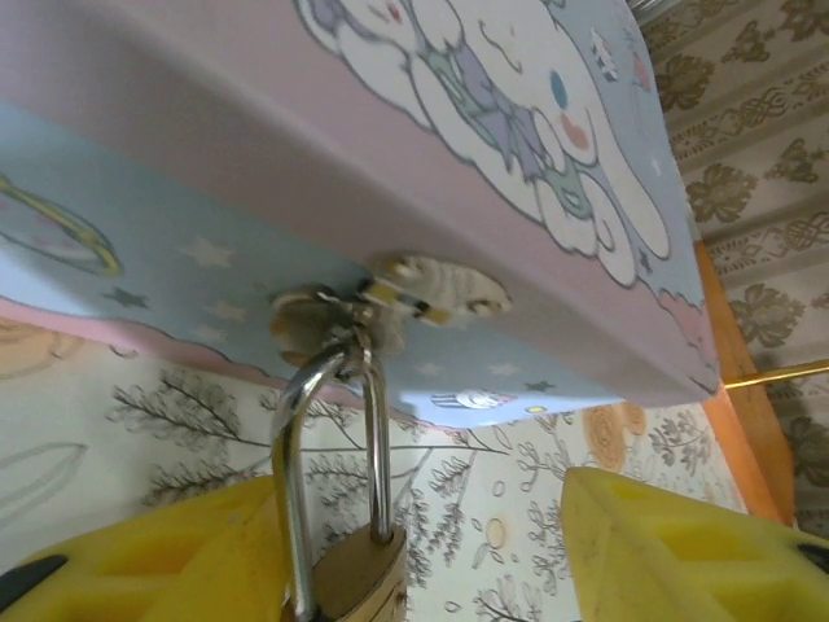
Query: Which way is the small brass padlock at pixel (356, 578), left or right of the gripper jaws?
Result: Left.
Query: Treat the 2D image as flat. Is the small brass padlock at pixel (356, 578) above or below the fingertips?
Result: Below.
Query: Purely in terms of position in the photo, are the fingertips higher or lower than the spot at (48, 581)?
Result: Higher.
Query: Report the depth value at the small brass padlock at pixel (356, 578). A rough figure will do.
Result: ~4 in.
